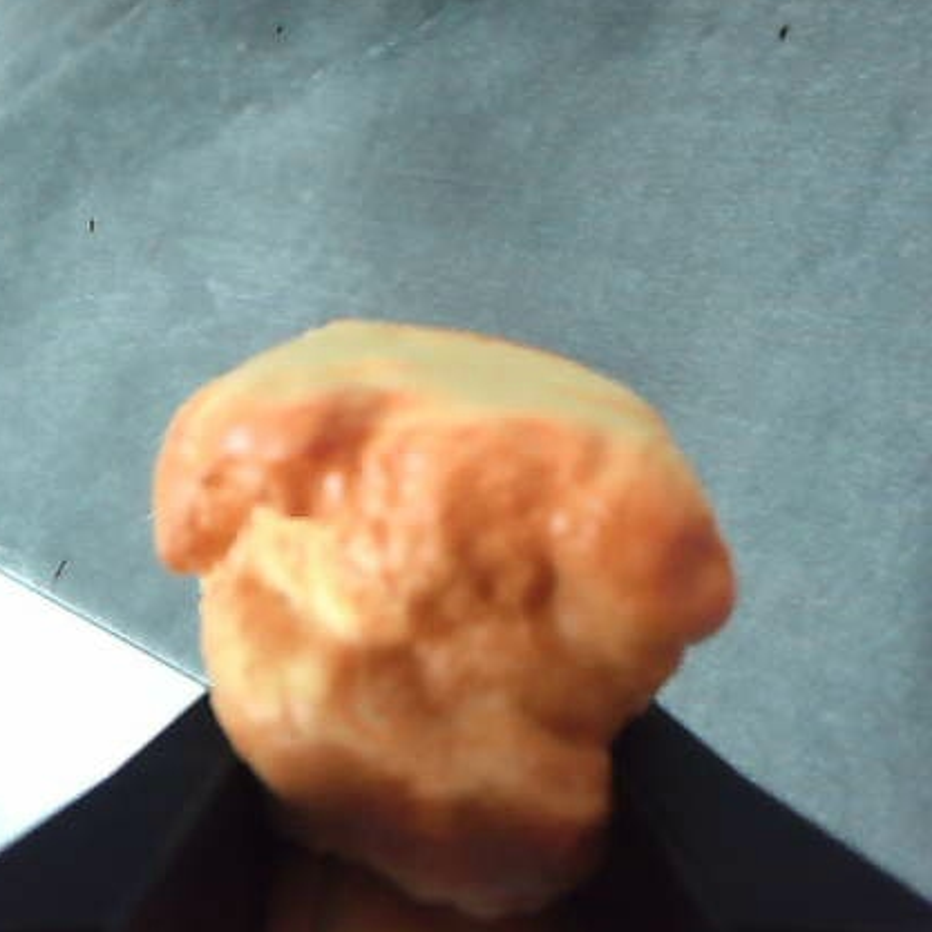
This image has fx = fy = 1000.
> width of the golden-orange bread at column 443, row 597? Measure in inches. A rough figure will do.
2
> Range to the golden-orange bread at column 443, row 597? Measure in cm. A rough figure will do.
8
